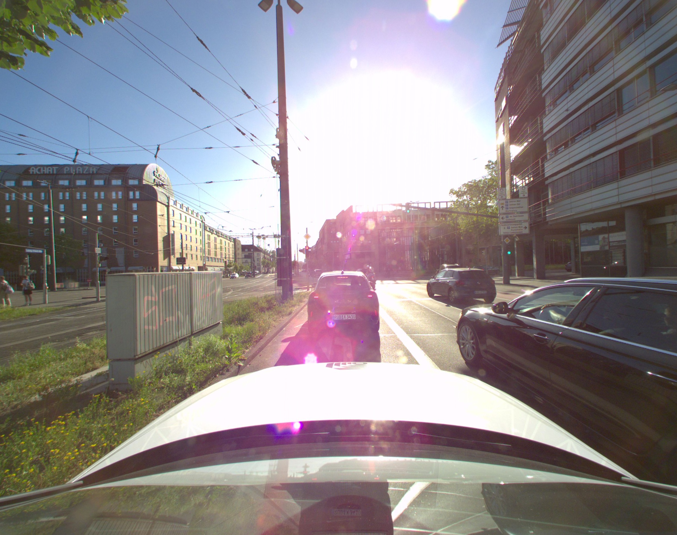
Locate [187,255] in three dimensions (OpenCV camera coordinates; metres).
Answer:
(-46.87, -3.04, 76.43)

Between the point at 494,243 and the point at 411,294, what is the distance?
5003 centimetres

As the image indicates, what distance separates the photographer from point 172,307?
3957mm

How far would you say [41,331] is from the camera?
7999 mm

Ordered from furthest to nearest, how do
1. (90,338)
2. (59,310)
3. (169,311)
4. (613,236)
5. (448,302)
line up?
(613,236), (59,310), (448,302), (90,338), (169,311)

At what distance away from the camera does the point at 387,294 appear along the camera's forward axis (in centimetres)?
1438

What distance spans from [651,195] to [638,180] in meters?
0.96

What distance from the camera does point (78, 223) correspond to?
193ft

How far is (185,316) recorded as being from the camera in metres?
4.24

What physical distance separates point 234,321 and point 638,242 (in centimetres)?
1964

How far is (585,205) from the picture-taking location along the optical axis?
15.5 metres

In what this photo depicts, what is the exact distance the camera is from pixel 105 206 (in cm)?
5913

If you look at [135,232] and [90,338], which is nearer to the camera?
[90,338]

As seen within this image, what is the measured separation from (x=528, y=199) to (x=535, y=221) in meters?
4.55

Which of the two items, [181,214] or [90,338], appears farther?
[181,214]

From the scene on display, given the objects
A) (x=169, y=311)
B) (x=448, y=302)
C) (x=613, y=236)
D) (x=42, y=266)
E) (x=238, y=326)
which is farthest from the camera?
(x=42, y=266)

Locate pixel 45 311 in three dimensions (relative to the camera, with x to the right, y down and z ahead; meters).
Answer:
(-14.92, 2.25, 12.68)

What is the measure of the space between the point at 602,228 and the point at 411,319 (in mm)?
18454

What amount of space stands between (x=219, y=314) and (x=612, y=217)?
75.0 ft

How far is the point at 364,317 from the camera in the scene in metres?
5.68

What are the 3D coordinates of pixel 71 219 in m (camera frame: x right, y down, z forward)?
(-63.00, -10.64, 58.81)

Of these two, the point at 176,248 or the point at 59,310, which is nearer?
the point at 59,310

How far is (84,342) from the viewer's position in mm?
6029
